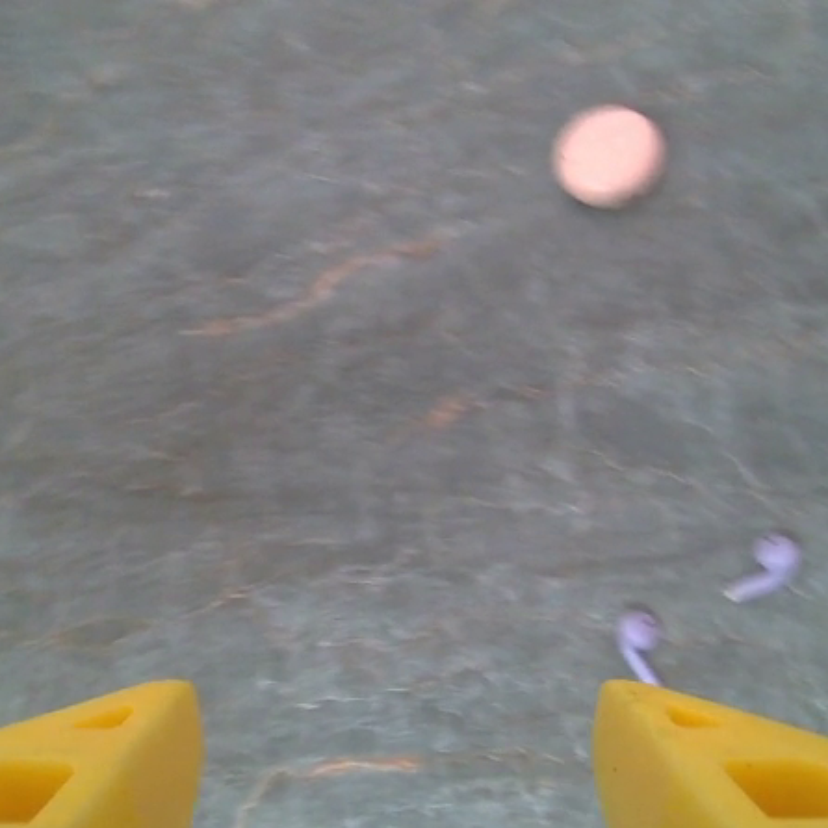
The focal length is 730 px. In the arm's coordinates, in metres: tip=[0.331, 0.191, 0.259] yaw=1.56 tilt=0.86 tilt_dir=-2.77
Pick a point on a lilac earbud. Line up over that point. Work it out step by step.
Lilac earbud: pixel (780, 556)
Where the gripper would land: (626, 689)
Error right in the picture: about 0.065 m
Error up in the picture: about 0.051 m
Picture right, in the arm's axes = (cos(yaw), sin(yaw)) = (cos(1.56), sin(1.56)) = (0.011, 1.000)
Picture up, in the arm's axes = (-sin(yaw), cos(yaw)) = (-1.000, 0.011)
Move = error right * picture right + error up * picture up = 0.065 * (0.011, 1.000) + 0.051 * (-1.000, 0.011) = (-0.050, 0.066) m
Target = tip + move = (0.331, 0.191) + (-0.050, 0.066) = (0.281, 0.257) m
Length of the move = sqrt((-0.050)^2 + 0.066^2) = 0.083 m
Already lined up (within 0.02 m)? 0.083 >= 0.02, so no
